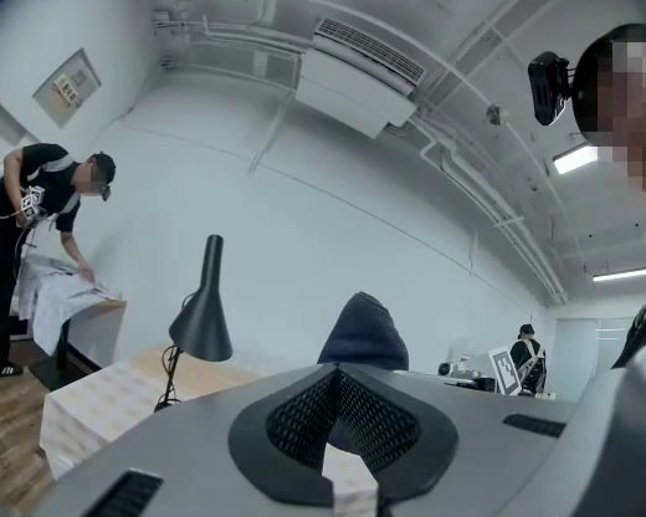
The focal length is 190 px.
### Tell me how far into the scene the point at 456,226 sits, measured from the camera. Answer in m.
2.21 metres from the camera.

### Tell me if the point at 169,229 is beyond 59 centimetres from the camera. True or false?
true

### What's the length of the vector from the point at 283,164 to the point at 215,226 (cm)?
85 centimetres or so.

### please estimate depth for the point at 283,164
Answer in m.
Approximately 1.71 metres.

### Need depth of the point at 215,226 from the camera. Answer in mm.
The camera is 1436 millimetres from the point at 215,226.

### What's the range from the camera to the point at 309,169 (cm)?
Roughly 177 centimetres from the viewpoint.

